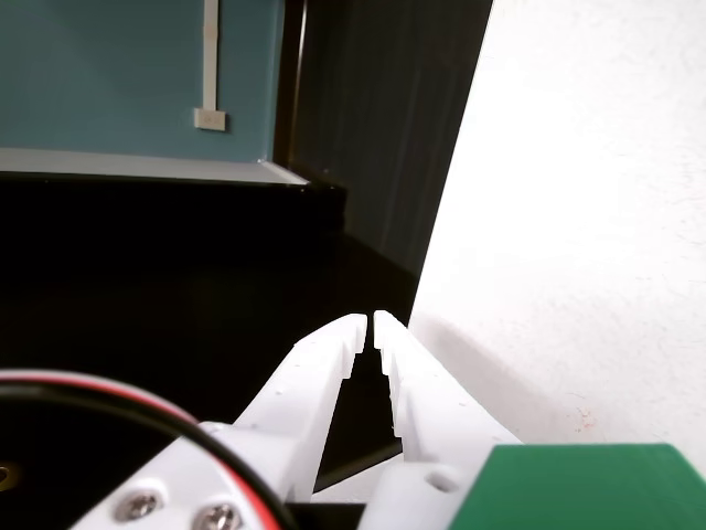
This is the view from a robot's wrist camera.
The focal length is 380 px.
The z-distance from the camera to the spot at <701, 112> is 11.0 cm.
